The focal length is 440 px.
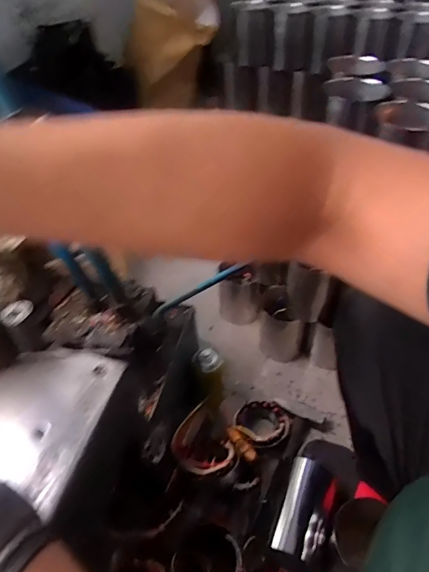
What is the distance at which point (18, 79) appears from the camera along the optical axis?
1.267 metres

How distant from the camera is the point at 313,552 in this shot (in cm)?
76.2

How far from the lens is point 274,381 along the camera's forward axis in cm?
112.3

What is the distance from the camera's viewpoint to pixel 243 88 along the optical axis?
1494 millimetres

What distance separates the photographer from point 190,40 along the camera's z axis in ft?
5.495

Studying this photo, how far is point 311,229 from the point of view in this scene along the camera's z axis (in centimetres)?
27.2

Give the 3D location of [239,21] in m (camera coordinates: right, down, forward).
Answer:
(0.081, -0.834, 1.362)

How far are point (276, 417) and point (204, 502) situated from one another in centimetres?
25.2

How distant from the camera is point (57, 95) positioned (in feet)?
4.256

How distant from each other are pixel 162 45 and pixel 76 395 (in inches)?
61.99

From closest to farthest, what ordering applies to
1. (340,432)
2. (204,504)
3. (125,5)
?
(204,504) → (340,432) → (125,5)

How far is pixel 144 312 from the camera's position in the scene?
80.5cm

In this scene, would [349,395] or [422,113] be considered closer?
[349,395]

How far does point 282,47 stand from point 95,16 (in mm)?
954

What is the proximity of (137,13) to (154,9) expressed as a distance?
3.28 inches

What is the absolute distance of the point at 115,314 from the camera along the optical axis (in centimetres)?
79.9

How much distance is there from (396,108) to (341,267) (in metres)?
0.638

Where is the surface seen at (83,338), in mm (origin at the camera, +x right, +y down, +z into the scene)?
(-222, 88, 762)

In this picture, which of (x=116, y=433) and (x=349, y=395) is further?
(x=116, y=433)

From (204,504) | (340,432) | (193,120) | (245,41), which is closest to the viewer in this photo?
(193,120)

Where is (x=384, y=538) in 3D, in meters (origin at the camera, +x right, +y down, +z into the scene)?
(0.187, 0.277, 0.482)

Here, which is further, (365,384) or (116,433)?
(116,433)

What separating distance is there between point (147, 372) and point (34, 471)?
13.06 inches
